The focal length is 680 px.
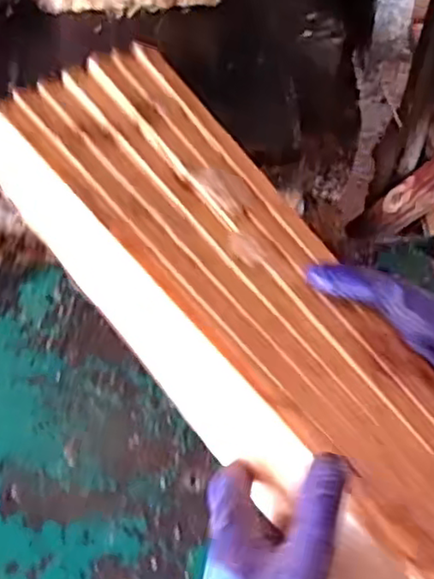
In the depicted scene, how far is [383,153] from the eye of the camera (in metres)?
1.28

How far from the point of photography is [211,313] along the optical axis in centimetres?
45.1

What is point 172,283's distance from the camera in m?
0.47

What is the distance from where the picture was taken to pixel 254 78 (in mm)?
731

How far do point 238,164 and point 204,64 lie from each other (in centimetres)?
23.1

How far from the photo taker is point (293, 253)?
503 mm

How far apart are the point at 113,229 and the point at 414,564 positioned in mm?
302

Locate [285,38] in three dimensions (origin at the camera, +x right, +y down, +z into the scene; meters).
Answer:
(0.073, -0.253, 0.723)

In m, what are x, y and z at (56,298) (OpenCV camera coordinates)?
(-0.138, 0.010, 0.612)

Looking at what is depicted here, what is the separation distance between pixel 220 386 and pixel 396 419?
4.49 inches

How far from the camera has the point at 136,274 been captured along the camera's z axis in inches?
18.79

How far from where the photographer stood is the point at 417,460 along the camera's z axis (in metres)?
0.40

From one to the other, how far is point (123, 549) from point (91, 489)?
54mm

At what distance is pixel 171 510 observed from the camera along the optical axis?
1.671 ft

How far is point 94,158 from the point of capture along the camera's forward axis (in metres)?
0.55

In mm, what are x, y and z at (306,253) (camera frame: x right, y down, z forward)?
(67, -25, 504)

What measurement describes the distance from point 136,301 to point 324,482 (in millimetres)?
209

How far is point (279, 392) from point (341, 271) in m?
0.11
